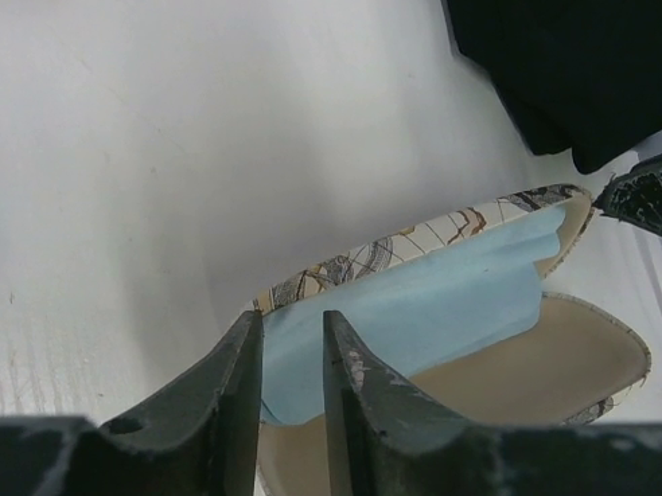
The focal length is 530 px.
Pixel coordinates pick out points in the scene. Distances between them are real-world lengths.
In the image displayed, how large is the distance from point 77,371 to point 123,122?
0.308ft

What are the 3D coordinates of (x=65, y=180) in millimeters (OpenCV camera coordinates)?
(-98, -25, 186)

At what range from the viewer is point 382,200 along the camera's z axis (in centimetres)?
23.2

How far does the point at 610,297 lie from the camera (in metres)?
0.27

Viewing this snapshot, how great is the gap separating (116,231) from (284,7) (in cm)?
12.1

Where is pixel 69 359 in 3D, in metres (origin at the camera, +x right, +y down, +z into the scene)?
(-0.092, 0.039, 0.178)

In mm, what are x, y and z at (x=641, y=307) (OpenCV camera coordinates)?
(158, 30, 275)

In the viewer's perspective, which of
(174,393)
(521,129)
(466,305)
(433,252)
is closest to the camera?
(174,393)

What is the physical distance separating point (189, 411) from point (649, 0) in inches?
12.26

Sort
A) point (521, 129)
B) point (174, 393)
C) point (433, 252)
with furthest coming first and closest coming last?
1. point (521, 129)
2. point (433, 252)
3. point (174, 393)

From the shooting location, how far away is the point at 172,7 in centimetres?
21.0

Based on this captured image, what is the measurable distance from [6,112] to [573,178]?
0.26 metres

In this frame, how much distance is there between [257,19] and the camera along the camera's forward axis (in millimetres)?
223

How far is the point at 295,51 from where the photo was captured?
22.7 cm

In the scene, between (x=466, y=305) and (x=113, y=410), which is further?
(x=466, y=305)

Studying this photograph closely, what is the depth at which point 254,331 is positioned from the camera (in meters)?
0.12

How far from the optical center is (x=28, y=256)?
0.586ft

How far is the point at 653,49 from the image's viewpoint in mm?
272

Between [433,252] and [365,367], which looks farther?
[433,252]

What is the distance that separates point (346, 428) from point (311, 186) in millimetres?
150

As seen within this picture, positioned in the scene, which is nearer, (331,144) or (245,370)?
(245,370)

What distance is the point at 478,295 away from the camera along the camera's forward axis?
8.51 inches

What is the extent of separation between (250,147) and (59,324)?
0.10m
